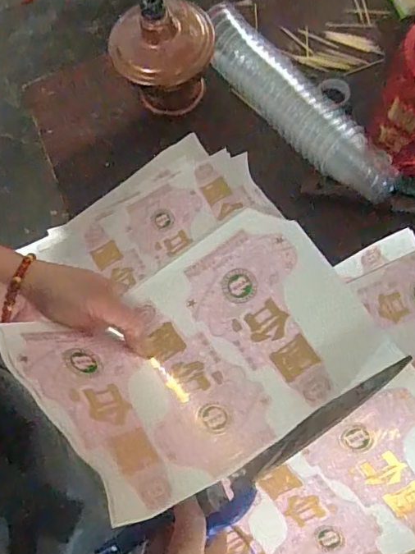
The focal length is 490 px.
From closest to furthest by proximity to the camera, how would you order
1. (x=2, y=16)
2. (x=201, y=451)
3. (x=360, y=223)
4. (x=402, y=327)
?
(x=201, y=451), (x=402, y=327), (x=360, y=223), (x=2, y=16)

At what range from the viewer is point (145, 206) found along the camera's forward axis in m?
0.599

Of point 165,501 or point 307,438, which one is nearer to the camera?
point 165,501

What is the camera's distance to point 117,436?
12.57 inches

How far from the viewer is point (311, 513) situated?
415 millimetres

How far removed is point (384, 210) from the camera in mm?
562

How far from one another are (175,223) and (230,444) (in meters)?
0.307

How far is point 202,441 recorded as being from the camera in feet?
1.161

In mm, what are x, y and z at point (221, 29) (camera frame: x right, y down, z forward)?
(17, -300, 607)

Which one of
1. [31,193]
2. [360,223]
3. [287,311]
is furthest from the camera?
[31,193]

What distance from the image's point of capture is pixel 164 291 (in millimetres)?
406

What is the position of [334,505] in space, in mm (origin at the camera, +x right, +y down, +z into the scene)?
(107, 193, 408)

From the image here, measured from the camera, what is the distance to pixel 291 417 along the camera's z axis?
0.371 m

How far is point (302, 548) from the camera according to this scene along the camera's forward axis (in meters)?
0.427

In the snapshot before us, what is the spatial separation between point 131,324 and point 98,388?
61 mm

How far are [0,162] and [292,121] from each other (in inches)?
42.97

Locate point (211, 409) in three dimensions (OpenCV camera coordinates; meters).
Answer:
(0.003, 0.103, 0.375)

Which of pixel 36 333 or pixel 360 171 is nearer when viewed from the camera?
pixel 36 333

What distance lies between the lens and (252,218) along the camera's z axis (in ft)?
1.329

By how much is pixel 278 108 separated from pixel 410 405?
375mm

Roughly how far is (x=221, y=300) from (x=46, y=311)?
0.448 ft

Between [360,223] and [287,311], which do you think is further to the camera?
[360,223]

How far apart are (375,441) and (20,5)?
1.708 m
